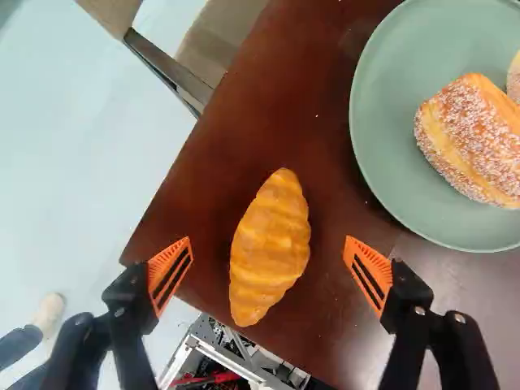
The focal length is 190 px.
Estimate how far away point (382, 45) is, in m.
0.177
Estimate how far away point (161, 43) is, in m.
0.893
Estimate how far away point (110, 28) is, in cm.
34.8
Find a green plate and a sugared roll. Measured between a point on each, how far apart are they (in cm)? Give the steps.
Green plate: at (378, 123), depth: about 18.6 cm
Sugared roll: at (470, 138), depth: about 14.1 cm
Difference in the image plane: about 5.4 cm
Depth difference = 18.6 - 14.1 = 4.5 cm
Total distance = sqrt(difference in the image plane^2 + depth difference^2) = sqrt(5.4^2 + 4.5^2) = 7.0 cm
